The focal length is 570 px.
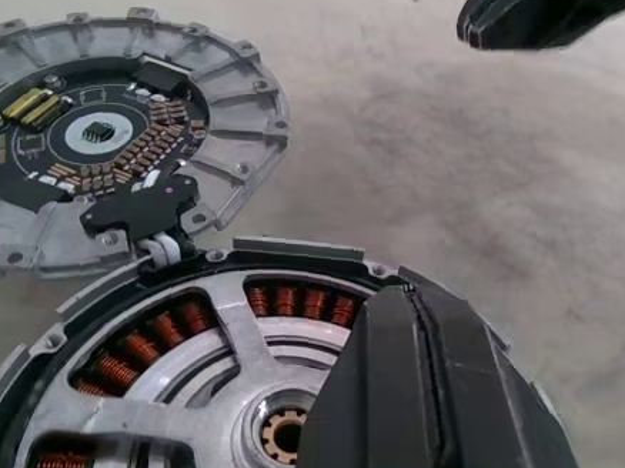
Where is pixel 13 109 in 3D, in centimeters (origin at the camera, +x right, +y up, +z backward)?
(-7.6, 3.2, -14.9)

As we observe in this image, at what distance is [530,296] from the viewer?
14.2 cm

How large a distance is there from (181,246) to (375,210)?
2.45 inches

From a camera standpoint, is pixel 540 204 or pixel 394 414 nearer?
pixel 394 414

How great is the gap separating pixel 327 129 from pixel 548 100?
0.308 ft

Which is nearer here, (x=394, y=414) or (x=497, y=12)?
(x=394, y=414)

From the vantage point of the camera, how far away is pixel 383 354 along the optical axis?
0.251 feet

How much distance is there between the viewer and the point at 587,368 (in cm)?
12.6

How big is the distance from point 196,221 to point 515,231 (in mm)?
92

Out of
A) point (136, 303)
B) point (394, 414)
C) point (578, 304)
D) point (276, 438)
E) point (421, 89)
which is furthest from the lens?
point (421, 89)

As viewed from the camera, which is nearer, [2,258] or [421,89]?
[2,258]

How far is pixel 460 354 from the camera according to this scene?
71mm

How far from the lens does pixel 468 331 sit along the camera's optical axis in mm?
78

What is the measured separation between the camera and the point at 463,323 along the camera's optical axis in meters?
0.081

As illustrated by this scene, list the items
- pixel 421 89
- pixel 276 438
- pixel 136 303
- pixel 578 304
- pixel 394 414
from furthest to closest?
pixel 421 89 > pixel 578 304 > pixel 136 303 > pixel 276 438 > pixel 394 414

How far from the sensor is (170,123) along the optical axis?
14.8 centimetres

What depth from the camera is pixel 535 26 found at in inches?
4.97

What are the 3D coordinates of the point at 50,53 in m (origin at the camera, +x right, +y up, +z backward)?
(-0.071, 0.049, -0.160)

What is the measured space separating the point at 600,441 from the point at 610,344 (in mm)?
30

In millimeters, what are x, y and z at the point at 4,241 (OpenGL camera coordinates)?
(-66, -2, -125)

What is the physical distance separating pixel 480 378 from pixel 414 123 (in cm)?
14.4

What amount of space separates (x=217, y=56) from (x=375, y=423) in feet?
0.419

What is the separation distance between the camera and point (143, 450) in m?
0.093
